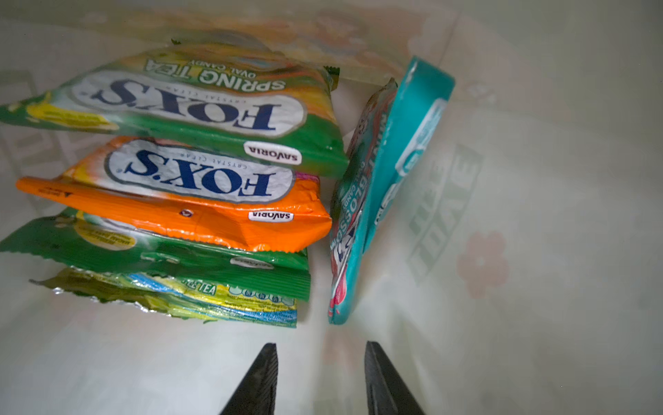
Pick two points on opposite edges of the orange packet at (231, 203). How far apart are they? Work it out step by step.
Physical span ≈ 14.3 cm
Edge pixels: (74, 165), (330, 227)
Span in the image = √((330 − 74)² + (227 − 165)²) = 263 px
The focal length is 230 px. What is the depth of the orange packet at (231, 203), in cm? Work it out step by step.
Distance from the camera = focal length × physical span ÷ span in the image = 230 × 14.3 ÷ 263 = 12.5 cm
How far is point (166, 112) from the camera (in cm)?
11.5
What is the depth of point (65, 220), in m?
0.129
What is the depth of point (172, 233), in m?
0.122
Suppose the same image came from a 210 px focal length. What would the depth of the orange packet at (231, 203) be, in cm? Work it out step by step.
Distance from the camera = focal length × physical span ÷ span in the image = 210 × 14.3 ÷ 263 = 11.4 cm
